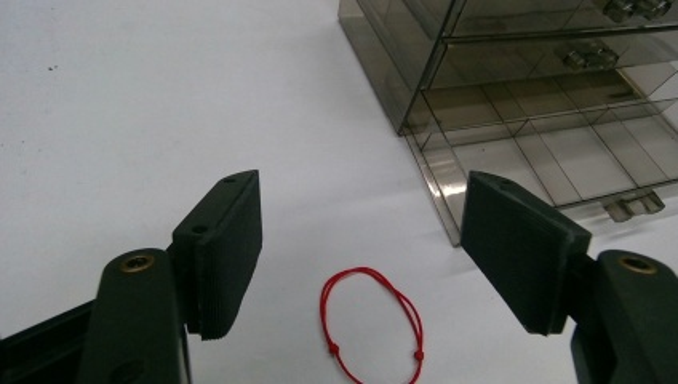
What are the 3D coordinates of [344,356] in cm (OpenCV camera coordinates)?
(0.2, 7.3, 15.5)

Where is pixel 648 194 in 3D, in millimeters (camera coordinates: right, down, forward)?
(183, 1, 203)

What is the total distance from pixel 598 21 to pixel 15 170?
0.325 m

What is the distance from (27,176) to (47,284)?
6.3cm

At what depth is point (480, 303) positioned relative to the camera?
0.177 m

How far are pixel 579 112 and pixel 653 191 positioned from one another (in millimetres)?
85

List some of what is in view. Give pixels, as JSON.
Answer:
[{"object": "smoky clear-plastic drawer box", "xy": [512, 96]}]

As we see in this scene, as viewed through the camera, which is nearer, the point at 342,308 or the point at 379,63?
the point at 342,308

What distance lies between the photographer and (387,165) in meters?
0.216

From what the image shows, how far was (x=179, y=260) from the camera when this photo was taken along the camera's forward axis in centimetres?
7.0

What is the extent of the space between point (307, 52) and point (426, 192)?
143 millimetres

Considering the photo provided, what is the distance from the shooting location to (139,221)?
0.174 m

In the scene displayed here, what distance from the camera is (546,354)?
0.552ft

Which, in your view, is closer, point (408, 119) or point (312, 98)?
point (408, 119)

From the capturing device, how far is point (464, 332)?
168mm

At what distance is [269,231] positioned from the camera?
7.17 inches

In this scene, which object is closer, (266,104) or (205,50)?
(266,104)

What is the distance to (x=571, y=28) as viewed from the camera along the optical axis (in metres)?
0.190
